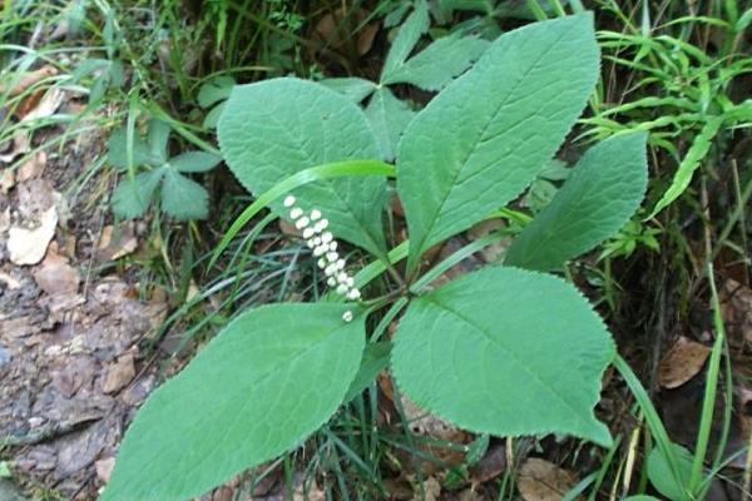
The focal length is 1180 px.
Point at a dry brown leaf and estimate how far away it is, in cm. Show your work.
Pixel: (682, 362)
Endpoints: (661, 383), (703, 345)
Size in pixels = √((703 − 661)² + (383 − 345)²) = 57 px
Actual size ≈ 3.0 cm
Depth = focal length × actual size / size in pixels = 1180 × 3.0 / 57 = 62.1 cm
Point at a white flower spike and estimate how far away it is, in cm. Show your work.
Pixel: (325, 251)
Endpoints: (292, 196), (352, 317)
Size in pixels = √((352 − 292)² + (317 − 196)²) = 135 px
Actual size ≈ 5.6 cm
Depth = focal length × actual size / size in pixels = 1180 × 5.6 / 135 = 48.9 cm
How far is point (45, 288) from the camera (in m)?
0.825
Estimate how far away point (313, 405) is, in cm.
44.3
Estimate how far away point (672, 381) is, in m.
0.607
